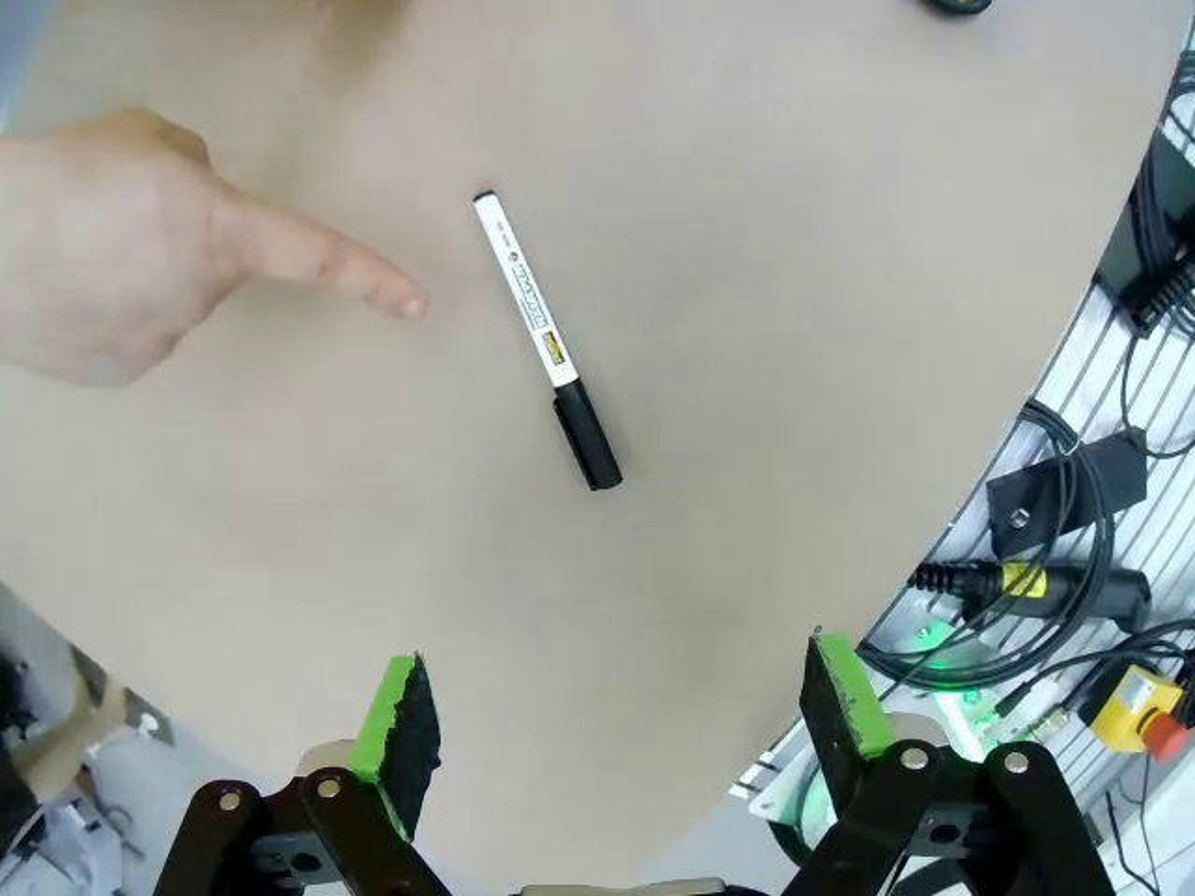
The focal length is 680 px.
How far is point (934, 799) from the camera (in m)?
0.090
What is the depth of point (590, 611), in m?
0.327
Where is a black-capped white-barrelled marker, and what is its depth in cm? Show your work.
Pixel: (574, 411)
Edges: (481, 194), (608, 487)
Apparent size = √((608 - 481)² + (487 - 194)²) = 319 px
Actual size ≈ 13.7 cm
Distance = focal length × actual size / apparent size = 680 × 13.7 / 319 = 29.2 cm
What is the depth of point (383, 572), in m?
0.332
